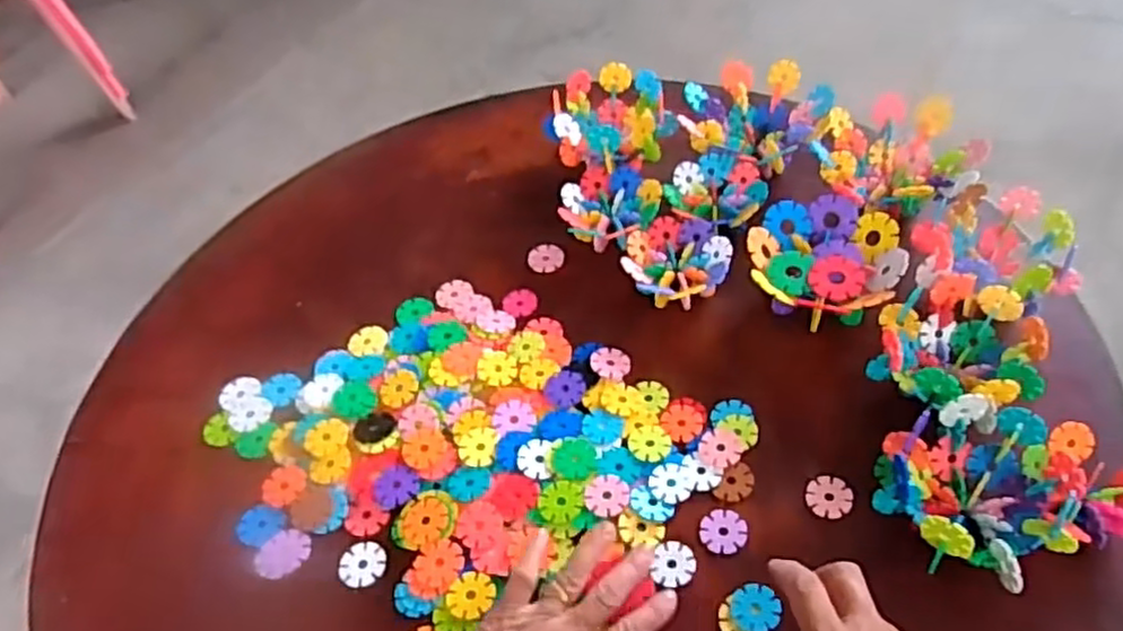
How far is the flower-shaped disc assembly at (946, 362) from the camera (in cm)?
57.9
